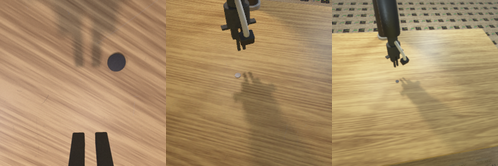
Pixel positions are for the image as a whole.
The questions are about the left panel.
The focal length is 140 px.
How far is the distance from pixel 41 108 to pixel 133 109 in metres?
0.11

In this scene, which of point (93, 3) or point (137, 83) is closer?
point (93, 3)

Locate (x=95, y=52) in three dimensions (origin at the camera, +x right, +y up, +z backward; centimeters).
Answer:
(1.3, 3.2, -15.0)

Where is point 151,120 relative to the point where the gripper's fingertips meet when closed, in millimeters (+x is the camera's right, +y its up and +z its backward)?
(79, -5, -68)

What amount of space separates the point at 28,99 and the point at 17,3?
0.338 ft

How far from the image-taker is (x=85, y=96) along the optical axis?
0.545ft

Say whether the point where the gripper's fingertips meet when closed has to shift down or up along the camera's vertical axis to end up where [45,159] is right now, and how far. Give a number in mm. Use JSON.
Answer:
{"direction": "down", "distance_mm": 66}

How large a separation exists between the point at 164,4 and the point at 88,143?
17.8 centimetres

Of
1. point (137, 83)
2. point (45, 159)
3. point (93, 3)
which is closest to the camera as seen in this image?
point (93, 3)

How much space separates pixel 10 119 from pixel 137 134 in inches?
6.40

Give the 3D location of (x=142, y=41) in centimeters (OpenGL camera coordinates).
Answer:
(6.1, 4.3, -14.5)

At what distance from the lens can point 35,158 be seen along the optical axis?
0.20 meters

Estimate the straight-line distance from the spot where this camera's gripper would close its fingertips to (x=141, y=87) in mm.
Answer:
90

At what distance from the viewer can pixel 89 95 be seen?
0.542ft

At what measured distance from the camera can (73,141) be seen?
9.3 centimetres

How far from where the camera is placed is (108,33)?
144 mm

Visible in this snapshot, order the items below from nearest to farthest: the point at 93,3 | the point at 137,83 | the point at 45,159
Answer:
the point at 93,3 → the point at 137,83 → the point at 45,159

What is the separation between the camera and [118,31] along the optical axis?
14.3 cm

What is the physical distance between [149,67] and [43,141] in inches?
6.34

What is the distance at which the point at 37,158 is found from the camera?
0.646 feet

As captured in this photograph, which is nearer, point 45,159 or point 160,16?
point 160,16

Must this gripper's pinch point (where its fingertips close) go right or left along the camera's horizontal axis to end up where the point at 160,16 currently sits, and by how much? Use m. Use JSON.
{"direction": "right", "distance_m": 0.071}

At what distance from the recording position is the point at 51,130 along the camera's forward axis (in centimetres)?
18.2

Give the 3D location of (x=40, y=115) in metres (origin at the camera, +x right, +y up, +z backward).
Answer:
(-0.054, -0.041, -0.176)

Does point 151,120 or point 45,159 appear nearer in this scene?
point 151,120

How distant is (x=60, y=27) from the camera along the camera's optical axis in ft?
0.47

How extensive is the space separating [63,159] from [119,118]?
0.10 meters
